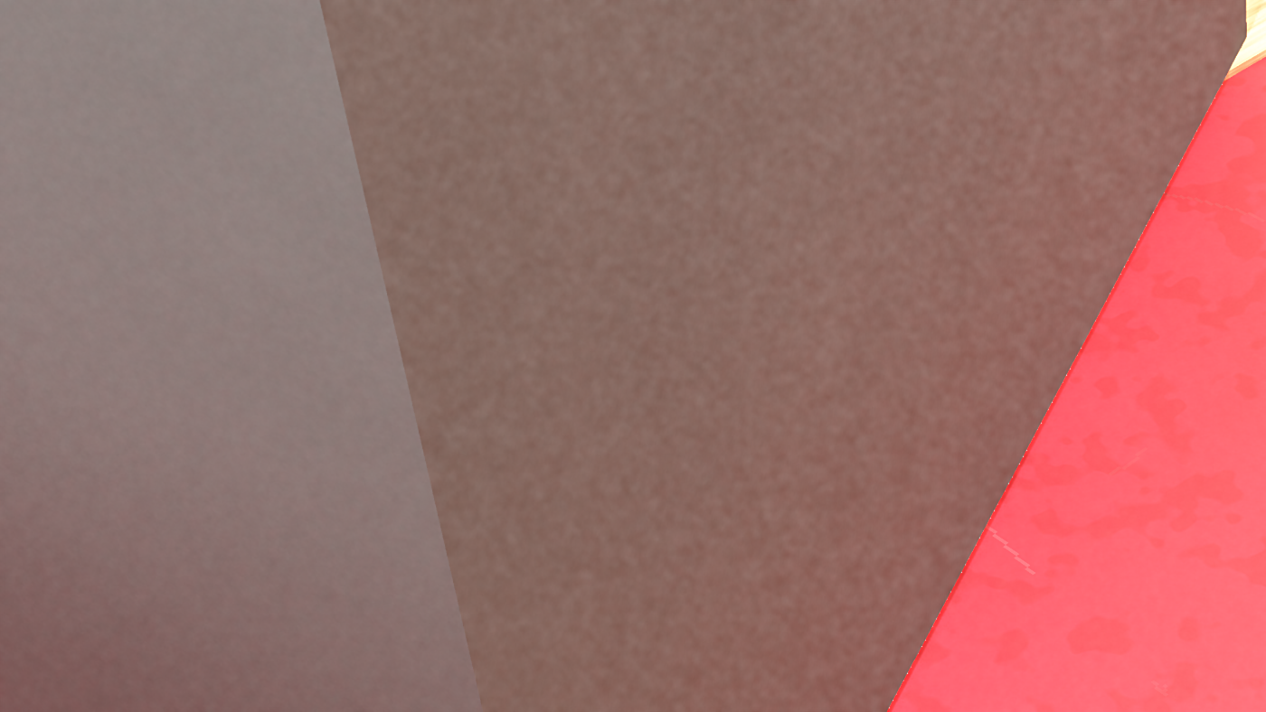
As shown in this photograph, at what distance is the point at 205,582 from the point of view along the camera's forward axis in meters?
0.379

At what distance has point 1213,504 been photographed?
0.520 metres

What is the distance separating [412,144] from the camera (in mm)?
333

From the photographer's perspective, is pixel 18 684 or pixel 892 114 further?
pixel 892 114

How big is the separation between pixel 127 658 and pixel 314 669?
0.088 feet

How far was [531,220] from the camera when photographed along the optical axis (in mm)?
360

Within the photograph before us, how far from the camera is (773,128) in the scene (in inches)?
16.33

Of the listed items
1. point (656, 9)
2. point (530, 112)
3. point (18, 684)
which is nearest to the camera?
point (530, 112)

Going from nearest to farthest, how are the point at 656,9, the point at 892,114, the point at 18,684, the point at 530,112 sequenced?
the point at 530,112 < the point at 656,9 < the point at 18,684 < the point at 892,114

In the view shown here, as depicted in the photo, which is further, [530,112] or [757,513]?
[757,513]

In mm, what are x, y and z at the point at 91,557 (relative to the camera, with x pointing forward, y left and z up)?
(385, 60, -22)

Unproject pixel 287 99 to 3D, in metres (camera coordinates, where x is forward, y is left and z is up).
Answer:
(0.322, 0.032, 0.024)

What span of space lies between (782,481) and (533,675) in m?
0.068

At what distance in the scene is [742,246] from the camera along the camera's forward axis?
1.355 ft

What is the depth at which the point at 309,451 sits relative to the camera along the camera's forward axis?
355 millimetres

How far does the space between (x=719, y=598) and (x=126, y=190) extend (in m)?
0.115

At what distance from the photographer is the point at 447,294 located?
1.133 feet

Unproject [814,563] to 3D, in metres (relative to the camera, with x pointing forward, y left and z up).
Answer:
(0.456, -0.024, -0.027)

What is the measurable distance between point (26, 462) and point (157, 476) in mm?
18

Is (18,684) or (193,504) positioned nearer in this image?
(193,504)

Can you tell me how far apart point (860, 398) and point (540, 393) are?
0.325 ft

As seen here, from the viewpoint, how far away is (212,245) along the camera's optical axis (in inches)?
13.40
